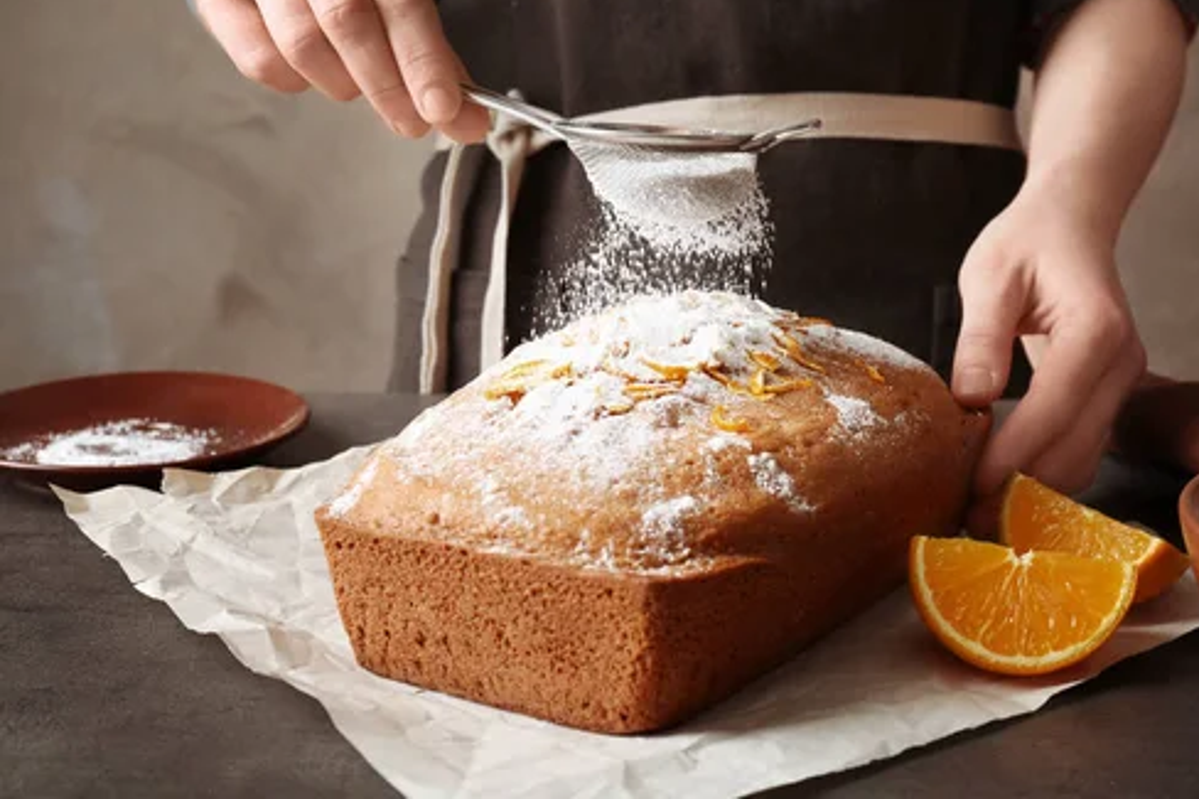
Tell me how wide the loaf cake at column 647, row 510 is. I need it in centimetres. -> Approximately 13.1cm.
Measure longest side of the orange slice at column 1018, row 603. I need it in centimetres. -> Approximately 6.9cm.
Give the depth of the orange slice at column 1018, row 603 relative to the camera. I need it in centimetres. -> Approximately 71.8cm.
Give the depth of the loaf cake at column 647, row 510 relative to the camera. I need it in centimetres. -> Approximately 69.3cm.
